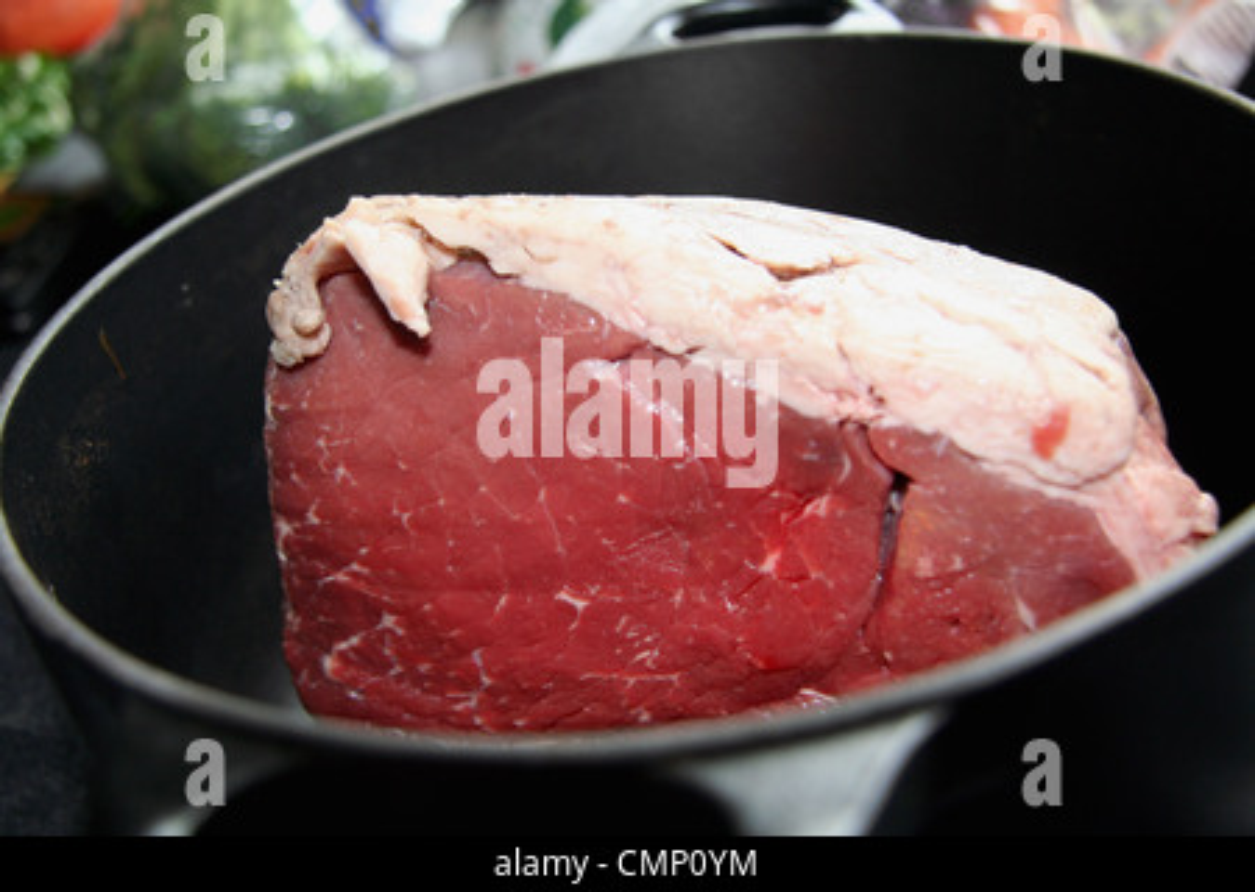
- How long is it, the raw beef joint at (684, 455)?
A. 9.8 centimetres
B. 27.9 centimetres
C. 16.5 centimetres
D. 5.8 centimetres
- C
